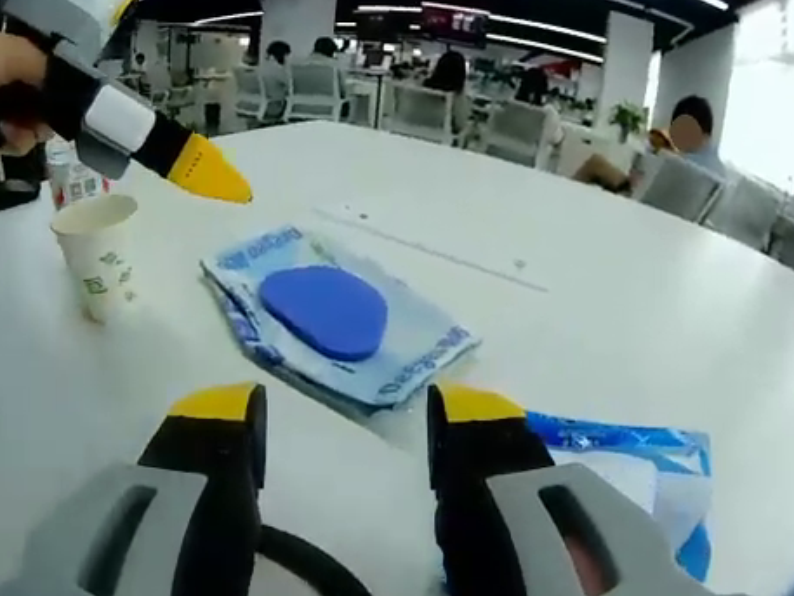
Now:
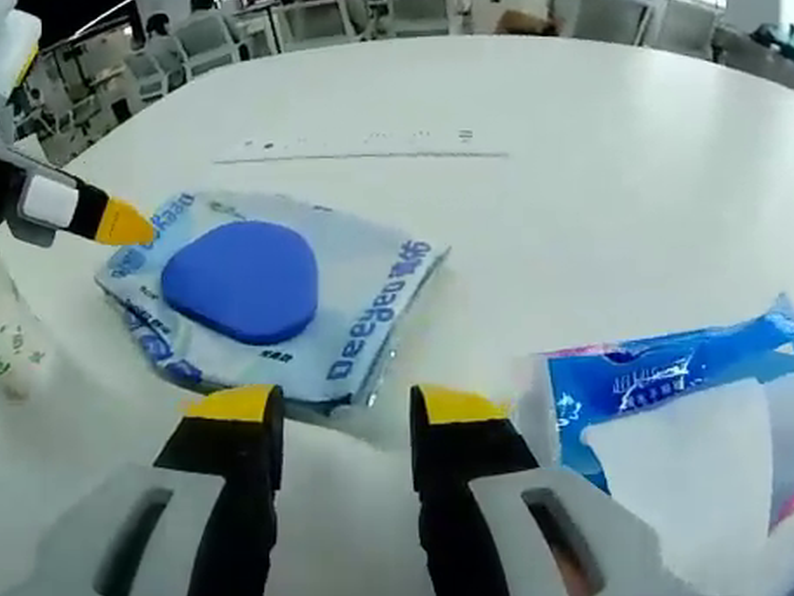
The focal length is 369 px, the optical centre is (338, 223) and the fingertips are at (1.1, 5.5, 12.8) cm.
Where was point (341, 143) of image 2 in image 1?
[423, 237]
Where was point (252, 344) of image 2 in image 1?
[326, 355]
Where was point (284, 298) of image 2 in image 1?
[357, 331]
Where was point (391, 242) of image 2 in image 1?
[444, 323]
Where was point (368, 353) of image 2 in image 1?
[413, 383]
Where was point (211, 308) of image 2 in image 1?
[298, 319]
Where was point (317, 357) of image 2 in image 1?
[374, 376]
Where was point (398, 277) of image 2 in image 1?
[443, 346]
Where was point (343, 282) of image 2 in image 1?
[405, 337]
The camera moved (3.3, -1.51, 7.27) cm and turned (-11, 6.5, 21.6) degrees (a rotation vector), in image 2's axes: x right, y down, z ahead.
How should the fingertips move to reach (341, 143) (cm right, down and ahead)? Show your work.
Match in image 1: (423, 237)
Lens distortion: too large to triangulate
Depth by eye ≈ 35.9 cm
Right of the camera = (x - centre x) × depth / focal length = (341 - 338) × 35.9 / 369 = 0.3 cm
Down from the camera = (y - centre y) × depth / focal length = (143 - 223) × 35.9 / 369 = -7.8 cm
From the fingertips = (right, down, depth) - fingertips = (0.3, -7.8, 35.9) - (1.1, 5.5, 12.8) = (-0.8, -13.3, 23.1) cm
Between the fingers? no
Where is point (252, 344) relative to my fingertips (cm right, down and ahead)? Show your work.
Match in image 1: (326, 355)
Lens distortion: too large to triangulate
Depth by eye ≈ 16.3 cm
Right of the camera ≈ -4.0 cm
Down from the camera ≈ 5.7 cm
From the fingertips = (right, down, depth) - fingertips = (-4.0, 5.7, 16.3) - (1.1, 5.5, 12.8) = (-5.1, 0.2, 3.5) cm
Between the fingers? no
